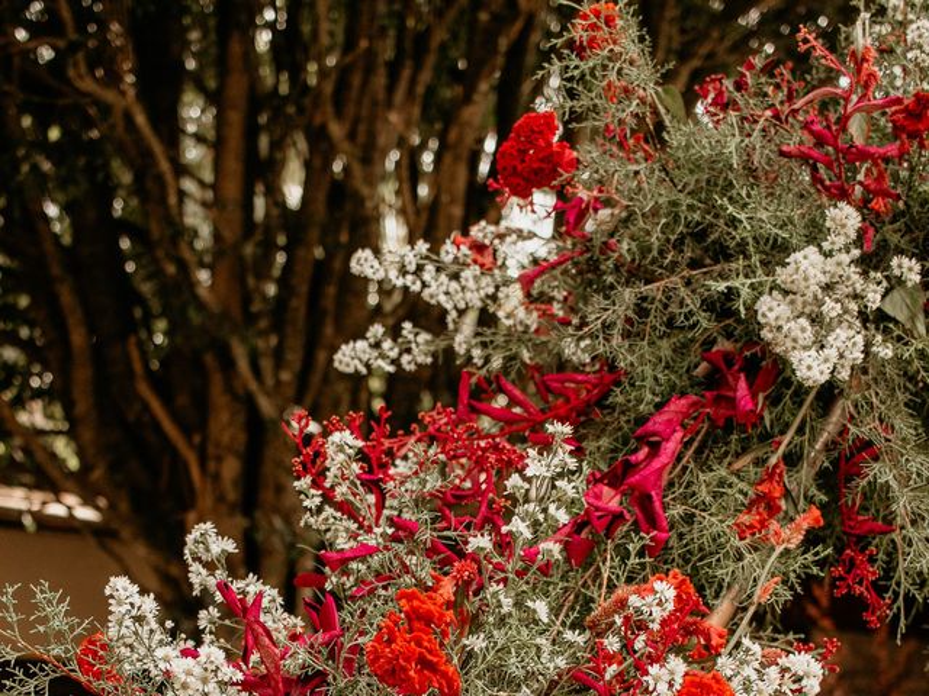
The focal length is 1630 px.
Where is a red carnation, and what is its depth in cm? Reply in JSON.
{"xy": [533, 157], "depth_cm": 117.7}
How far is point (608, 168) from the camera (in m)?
1.193
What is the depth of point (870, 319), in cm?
112.5
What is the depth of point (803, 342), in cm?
106.5
